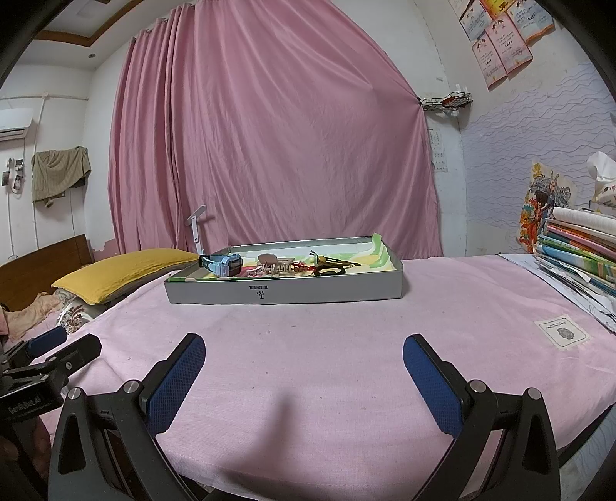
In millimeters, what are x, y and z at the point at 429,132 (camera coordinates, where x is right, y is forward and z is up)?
(735, 1087, 804)

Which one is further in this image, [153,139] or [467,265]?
[153,139]

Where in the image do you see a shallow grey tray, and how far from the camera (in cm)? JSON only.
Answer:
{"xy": [285, 291], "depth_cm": 29.2}

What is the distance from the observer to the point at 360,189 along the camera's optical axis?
1250 mm

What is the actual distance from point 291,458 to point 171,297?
30.9cm

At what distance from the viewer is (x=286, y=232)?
4.635ft

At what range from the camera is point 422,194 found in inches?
46.83

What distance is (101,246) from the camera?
177.9 centimetres

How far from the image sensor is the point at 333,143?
3.892 ft

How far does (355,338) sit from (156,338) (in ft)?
0.75

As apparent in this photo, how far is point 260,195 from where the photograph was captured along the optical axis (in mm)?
1364

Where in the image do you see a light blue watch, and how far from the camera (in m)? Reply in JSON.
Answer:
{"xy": [225, 264], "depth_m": 0.385}

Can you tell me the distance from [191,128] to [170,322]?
5.059ft

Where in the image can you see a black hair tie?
[327,272]

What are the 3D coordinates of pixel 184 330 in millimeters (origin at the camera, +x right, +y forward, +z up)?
(-143, 251, -74)

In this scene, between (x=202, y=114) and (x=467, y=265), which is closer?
(x=467, y=265)

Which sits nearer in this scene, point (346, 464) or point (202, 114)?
point (346, 464)

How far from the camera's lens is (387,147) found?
44.85 inches

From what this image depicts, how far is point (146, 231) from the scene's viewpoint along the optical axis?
1.56 metres

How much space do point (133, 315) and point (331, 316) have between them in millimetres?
303

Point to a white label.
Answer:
(564,331)
